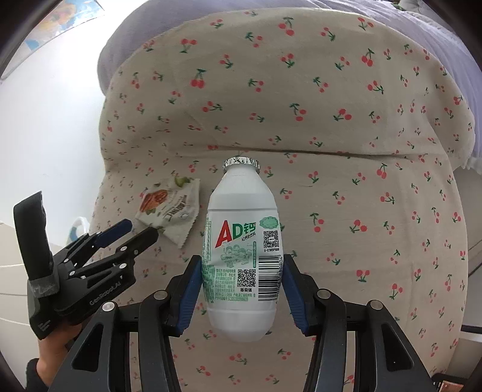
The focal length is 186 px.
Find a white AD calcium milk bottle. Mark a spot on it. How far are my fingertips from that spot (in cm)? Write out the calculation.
Where the fingertips would meet: at (244, 263), depth ≈ 12.9 cm
White AD calcium milk bottle: at (242, 247), depth ≈ 9.8 cm
Forward = object depth - fingertip depth = 9.8 - 12.9 = -3.1 cm
Right of the fingertips ≈ -0.1 cm
Down from the fingertips ≈ -1.8 cm
Straight-line distance = sqrt(forward^2 + right^2 + down^2) = sqrt((-3.1)^2 + (-0.1)^2 + (-1.8)^2) = 3.6 cm
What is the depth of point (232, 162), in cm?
11.3
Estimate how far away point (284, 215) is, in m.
0.175
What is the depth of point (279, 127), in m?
0.156
